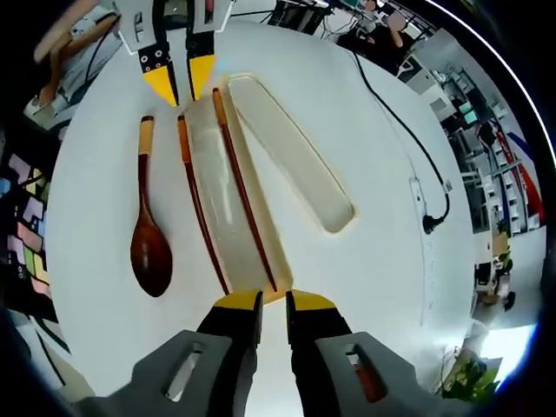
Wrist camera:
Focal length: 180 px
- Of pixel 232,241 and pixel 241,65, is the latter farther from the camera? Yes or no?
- Yes.
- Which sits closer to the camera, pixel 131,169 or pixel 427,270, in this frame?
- Pixel 131,169.
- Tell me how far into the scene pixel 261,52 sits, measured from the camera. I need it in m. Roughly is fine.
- 0.24 m.
